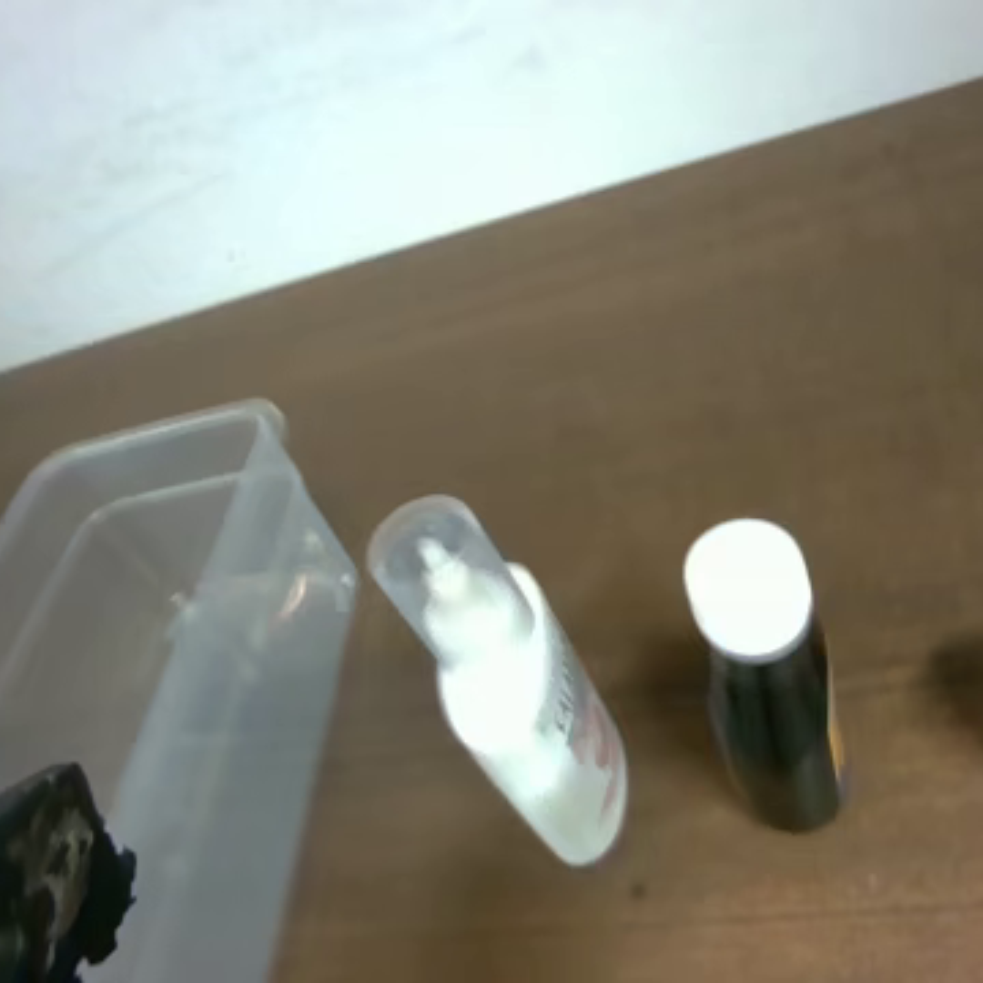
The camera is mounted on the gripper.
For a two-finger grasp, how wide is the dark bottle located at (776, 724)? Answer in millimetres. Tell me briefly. The width across the dark bottle located at (776, 724) works out to 32 millimetres.
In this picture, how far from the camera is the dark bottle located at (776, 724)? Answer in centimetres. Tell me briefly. The distance between the lens and the dark bottle located at (776, 724) is 23.7 centimetres.
